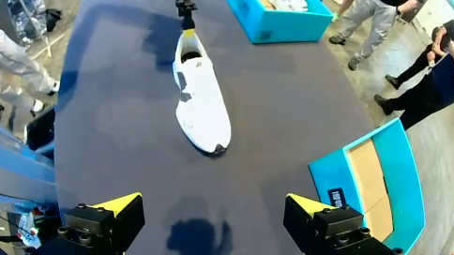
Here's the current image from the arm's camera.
**Question:** If a scanner read this picture from top to bottom, which of the sneaker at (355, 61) or the white shoe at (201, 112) would get scanned first?
**Answer:** the sneaker

**Question:** In top-left-origin pixel coordinates, is the y of the white shoe minus the y of the blue shoebox positive or negative?
**Answer:** positive

**Question:** If the blue shoebox stays put and the sneaker is nudged so they touch, which way is the sneaker nudged, left or right, as the camera sees it?
**Answer:** left

**Question:** A robot must reject the incorrect claim about distance to the camera. Which does it reject: the sneaker is nearer or the white shoe is nearer?
**Answer:** the sneaker is nearer

**Question:** If the blue shoebox got shoved toward the sneaker, would it move to the right from the camera's view?
**Answer:** yes

